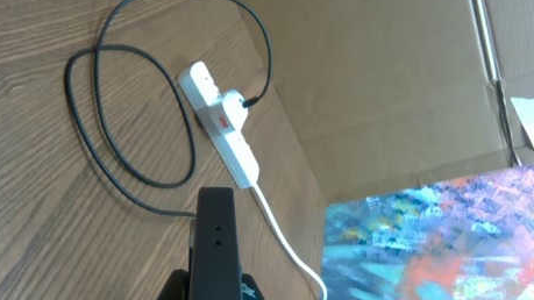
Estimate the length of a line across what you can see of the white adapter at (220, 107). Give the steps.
Actual size ≈ 20.1 cm
Edges: (195, 63), (258, 173)
Size in the image = √((258 - 195)² + (173 - 63)²) = 127 px
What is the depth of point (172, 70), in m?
0.53
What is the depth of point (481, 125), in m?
0.82
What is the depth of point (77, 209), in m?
0.32
